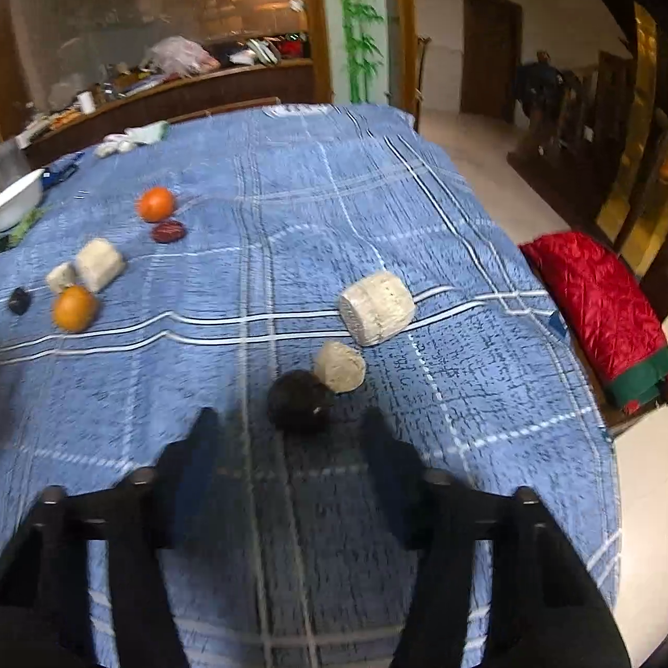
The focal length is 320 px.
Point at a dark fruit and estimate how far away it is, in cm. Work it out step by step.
Position in the image: (299, 399)
Endpoints: (268, 398), (331, 405)
Size in pixels = √((331 − 268)² + (405 − 398)²) = 63 px
Physical size ≈ 2.7 cm
Depth = focal length × physical size ÷ size in pixels = 320 × 2.7 ÷ 63 = 13.7 cm
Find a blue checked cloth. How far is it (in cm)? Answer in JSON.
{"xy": [296, 203], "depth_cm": 25.2}
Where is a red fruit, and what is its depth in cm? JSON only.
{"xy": [168, 231], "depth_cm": 23.6}
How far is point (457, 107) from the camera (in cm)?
295.8
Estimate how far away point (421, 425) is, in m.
0.121
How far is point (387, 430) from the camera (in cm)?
9.6
